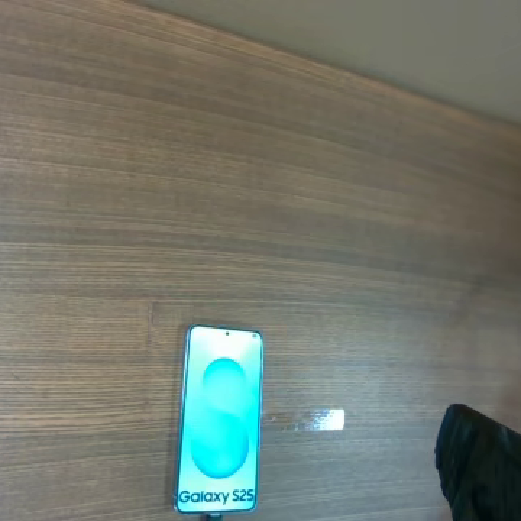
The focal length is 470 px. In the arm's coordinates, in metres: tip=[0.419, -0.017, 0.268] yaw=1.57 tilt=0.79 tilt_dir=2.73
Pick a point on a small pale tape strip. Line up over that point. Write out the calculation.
Small pale tape strip: pixel (311, 421)
Where the gripper would land: (70, 393)
Gap right in the image ≈ 0.213 m
Gap up in the image ≈ -0.024 m
Image right, in the arm's axes = (cos(yaw), sin(yaw)) = (cos(1.57), sin(1.57)) = (0.001, 1.000)
Image up, in the arm's axes = (-sin(yaw), cos(yaw)) = (-1.000, 0.001)
Move = gap right × image right + gap up × image up = 0.213 × (0.001, 1.000) + (-0.024) × (-1.000, 0.001) = (0.024, 0.213) m
Goal = tip + move = (0.419, -0.017) + (0.024, 0.213) = (0.443, 0.196) m
Length of the move = √(0.024² + 0.213²) = 0.214 m
Already lined up (within 0.02 m)? 0.214 ≥ 0.02, so no
